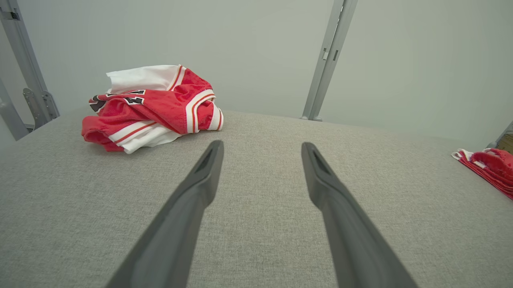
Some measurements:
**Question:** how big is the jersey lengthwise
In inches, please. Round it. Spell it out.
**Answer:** eight inches

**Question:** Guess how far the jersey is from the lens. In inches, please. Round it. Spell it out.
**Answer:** ten inches

